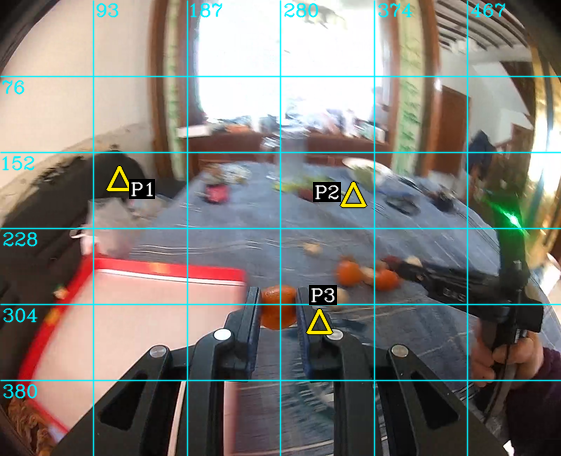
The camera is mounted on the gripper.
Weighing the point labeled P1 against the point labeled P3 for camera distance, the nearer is the point labeled P3.
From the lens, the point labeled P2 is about 0.552 meters away.
